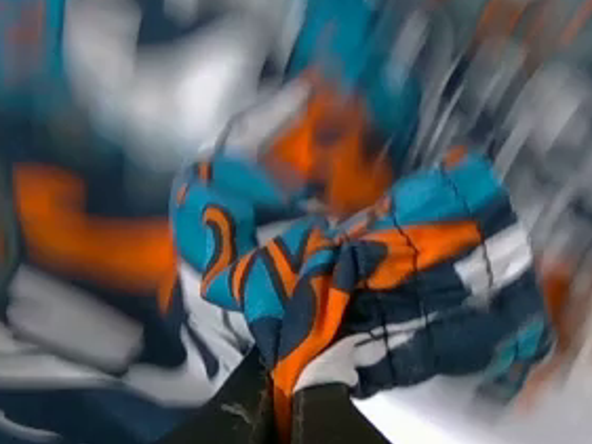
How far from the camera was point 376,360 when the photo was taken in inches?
5.39

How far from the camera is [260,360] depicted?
0.414 ft

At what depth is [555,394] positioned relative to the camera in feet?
0.951

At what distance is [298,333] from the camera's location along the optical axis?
0.439 ft

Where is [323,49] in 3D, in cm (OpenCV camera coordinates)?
(0.9, -5.6, 27.0)

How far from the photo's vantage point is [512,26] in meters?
0.260

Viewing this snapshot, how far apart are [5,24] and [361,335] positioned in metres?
0.195

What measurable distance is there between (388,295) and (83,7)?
0.180 m

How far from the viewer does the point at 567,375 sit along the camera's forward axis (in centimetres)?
28.8

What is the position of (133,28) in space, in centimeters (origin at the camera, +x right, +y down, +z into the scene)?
(-5.4, -6.4, 27.7)

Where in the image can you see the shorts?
(329, 59)

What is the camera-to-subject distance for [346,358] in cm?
13.3

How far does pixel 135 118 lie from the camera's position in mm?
280

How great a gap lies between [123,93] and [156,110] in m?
0.012

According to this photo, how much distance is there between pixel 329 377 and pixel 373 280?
0.024 meters
